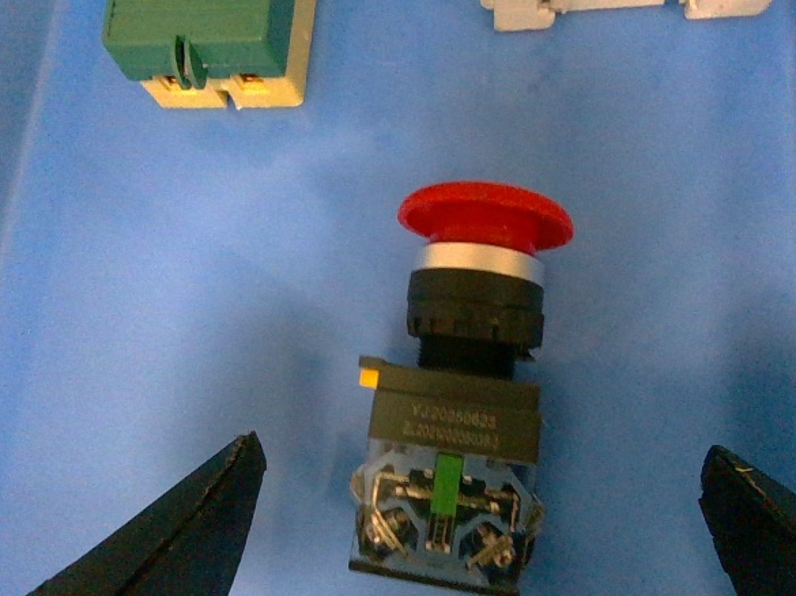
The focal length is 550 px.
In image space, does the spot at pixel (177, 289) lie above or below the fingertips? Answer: above
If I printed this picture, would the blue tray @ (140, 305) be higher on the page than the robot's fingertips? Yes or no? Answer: yes
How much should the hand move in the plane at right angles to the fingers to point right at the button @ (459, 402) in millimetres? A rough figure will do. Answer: left: 2 millimeters, up: 6 millimeters
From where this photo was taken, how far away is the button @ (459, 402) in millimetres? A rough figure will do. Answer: 103 millimeters
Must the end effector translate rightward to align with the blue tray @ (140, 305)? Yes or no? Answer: no
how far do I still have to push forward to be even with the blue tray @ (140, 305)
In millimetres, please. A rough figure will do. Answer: 55 millimeters
